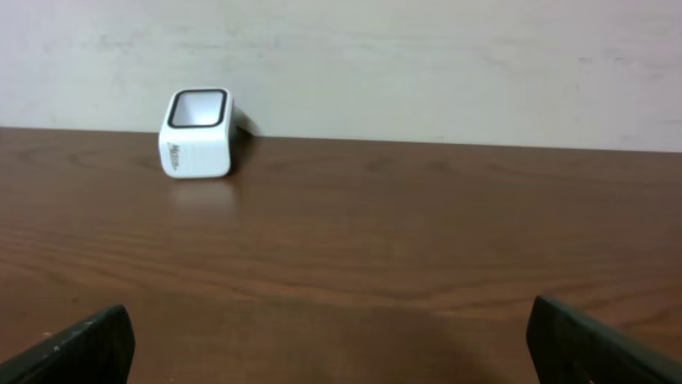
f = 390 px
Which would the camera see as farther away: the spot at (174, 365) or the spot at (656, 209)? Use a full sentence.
Given the spot at (174, 365) and the spot at (656, 209), the farther one from the lens is the spot at (656, 209).
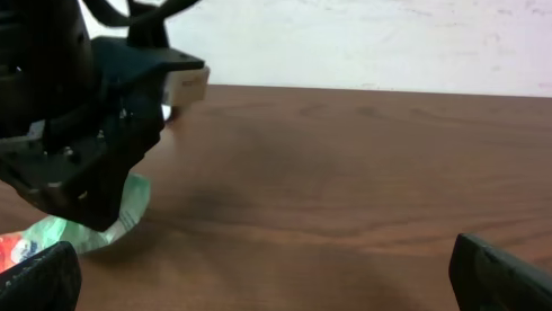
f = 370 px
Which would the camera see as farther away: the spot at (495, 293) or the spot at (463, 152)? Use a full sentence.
Given the spot at (495, 293) and the spot at (463, 152), the farther one from the lens is the spot at (463, 152).
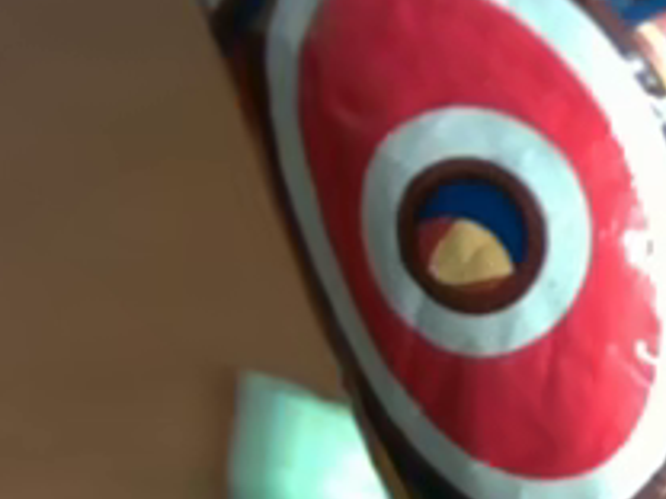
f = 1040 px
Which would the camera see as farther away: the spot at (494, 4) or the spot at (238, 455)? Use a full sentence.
Given the spot at (494, 4) and the spot at (238, 455), the farther one from the lens is the spot at (238, 455).
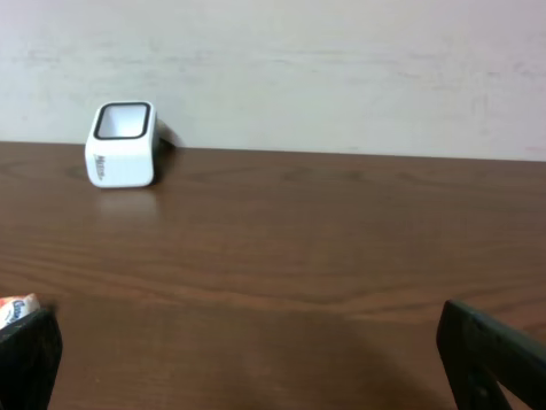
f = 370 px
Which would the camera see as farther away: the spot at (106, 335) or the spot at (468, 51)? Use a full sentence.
Given the spot at (106, 335) and the spot at (468, 51), the farther one from the lens is the spot at (468, 51).
